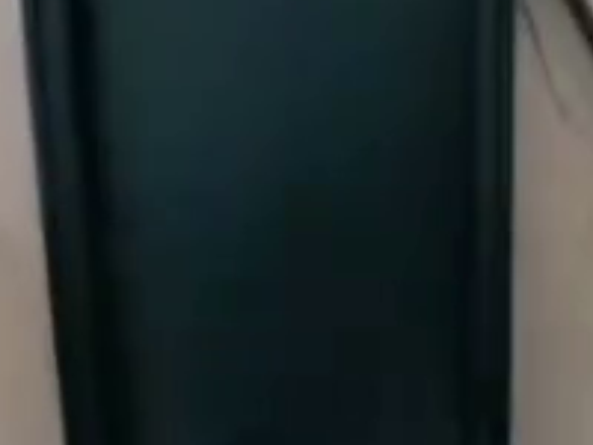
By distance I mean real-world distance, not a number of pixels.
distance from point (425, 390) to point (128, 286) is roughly 0.038 m
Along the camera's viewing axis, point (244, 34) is 0.113 m out.
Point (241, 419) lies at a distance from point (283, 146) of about 0.034 m.
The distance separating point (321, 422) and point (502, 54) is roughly 0.049 m.
